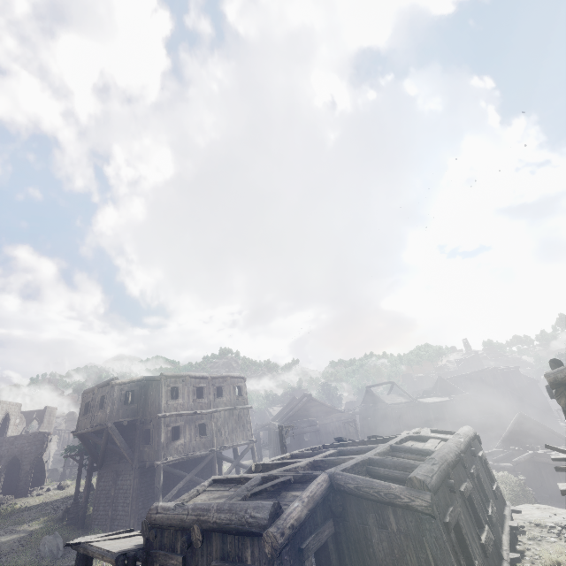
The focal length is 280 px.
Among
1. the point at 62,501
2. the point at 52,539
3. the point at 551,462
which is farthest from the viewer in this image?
the point at 62,501

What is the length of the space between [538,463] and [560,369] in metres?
26.7

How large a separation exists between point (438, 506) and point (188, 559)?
572 centimetres

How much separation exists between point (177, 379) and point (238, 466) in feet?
35.4

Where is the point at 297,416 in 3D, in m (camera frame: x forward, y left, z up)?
(34.25, -1.77, -16.22)

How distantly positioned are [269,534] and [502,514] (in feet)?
34.9

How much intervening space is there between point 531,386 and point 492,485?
53239 millimetres

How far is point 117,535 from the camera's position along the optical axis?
28.5 ft

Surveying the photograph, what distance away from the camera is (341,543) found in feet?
21.6

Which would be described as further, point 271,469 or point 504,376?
point 504,376

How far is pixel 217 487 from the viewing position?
8.93 metres

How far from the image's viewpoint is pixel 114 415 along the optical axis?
1962 centimetres

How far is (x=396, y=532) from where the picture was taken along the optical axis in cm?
611

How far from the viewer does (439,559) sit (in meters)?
5.53

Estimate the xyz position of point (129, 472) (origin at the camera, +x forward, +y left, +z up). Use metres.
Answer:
(19.52, 10.58, -13.08)

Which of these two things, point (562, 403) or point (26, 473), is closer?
point (562, 403)

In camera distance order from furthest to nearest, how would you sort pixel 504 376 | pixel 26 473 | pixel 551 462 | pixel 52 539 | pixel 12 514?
pixel 504 376 → pixel 26 473 → pixel 12 514 → pixel 551 462 → pixel 52 539

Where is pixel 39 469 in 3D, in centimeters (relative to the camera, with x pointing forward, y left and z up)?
(3728, 3210, -2452)

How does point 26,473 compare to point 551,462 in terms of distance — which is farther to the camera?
point 26,473

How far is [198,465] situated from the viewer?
20.7 metres

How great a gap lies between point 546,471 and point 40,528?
41935 millimetres

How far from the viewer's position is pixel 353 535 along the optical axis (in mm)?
6613

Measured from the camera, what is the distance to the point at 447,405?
134 feet
